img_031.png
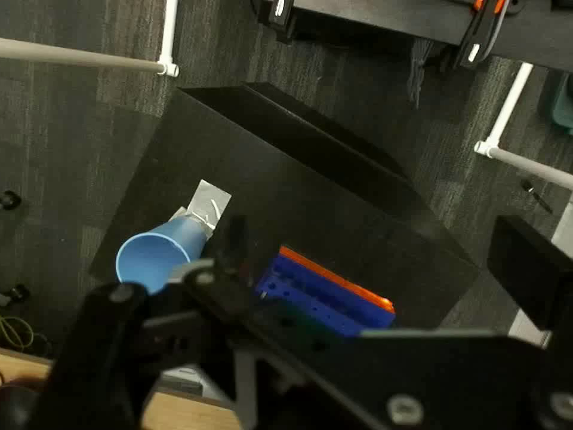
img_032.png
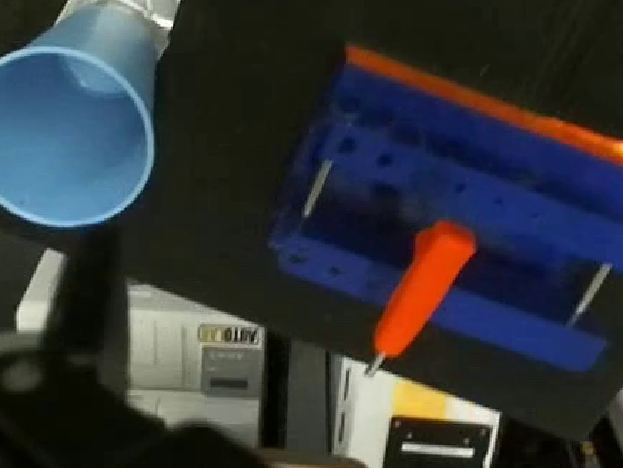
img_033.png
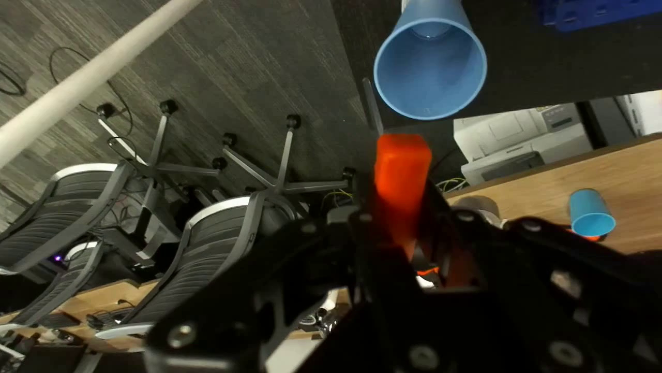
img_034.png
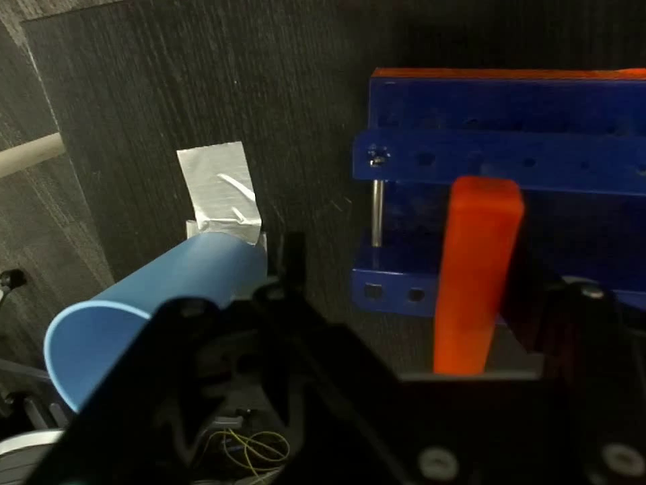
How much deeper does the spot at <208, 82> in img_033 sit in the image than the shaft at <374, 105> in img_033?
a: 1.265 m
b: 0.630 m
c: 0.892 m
a

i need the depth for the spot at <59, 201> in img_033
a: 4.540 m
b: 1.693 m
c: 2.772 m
b

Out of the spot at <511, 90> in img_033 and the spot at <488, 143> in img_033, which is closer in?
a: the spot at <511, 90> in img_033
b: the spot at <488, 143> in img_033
a

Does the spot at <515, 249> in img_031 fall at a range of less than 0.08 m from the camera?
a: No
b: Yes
a

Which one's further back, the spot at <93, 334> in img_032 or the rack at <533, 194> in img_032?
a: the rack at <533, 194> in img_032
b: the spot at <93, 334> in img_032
a

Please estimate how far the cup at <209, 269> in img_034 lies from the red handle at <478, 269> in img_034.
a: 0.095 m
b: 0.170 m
b

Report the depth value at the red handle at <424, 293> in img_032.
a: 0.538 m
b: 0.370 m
a

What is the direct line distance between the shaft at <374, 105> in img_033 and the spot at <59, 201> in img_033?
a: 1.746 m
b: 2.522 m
a

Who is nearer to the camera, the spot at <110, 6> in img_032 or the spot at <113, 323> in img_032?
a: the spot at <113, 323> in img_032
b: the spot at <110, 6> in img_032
a

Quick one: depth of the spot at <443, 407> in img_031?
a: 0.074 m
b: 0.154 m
a

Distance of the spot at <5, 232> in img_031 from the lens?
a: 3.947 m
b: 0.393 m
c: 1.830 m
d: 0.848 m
c

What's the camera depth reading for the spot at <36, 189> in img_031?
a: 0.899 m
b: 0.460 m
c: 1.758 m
c

